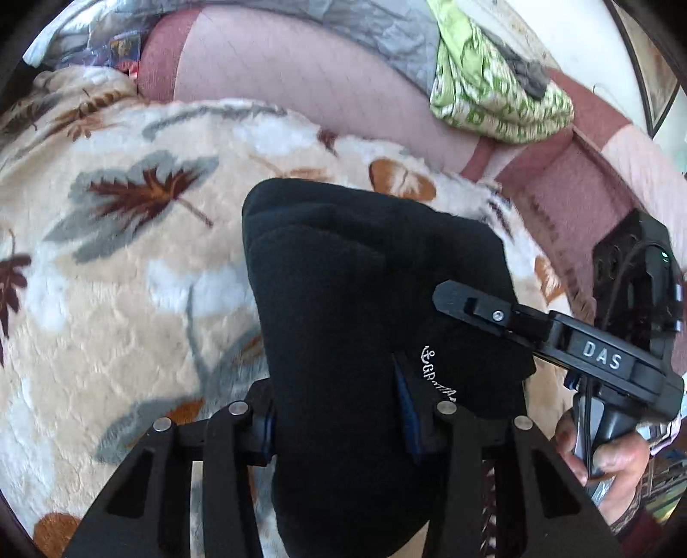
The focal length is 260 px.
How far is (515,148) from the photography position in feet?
1.659

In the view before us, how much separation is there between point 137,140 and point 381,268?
285 millimetres

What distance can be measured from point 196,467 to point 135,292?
103 millimetres

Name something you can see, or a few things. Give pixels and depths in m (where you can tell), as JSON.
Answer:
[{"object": "cream leaf-print blanket", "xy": [107, 301]}, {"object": "pink quilted cover", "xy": [301, 77], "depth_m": 0.320}, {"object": "green patterned cloth", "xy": [498, 86], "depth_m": 0.282}, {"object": "black pants", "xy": [369, 309]}]

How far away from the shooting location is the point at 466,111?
350 millimetres

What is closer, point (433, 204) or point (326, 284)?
point (326, 284)

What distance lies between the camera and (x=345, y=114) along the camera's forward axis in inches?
15.27

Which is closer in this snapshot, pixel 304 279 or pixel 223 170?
pixel 304 279

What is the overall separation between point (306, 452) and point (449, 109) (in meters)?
0.499

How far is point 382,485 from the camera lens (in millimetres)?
74

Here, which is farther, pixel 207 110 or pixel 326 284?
pixel 207 110

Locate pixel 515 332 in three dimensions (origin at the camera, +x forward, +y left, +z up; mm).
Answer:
(103, -81, -21)

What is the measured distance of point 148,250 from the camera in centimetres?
13.8

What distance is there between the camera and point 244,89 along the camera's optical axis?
0.308 m

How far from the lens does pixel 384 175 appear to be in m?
0.335

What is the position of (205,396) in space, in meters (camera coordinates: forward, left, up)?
(0.115, 0.070, -0.056)

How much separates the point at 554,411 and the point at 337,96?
1.828 ft

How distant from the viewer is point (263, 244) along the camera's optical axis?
12.0 centimetres
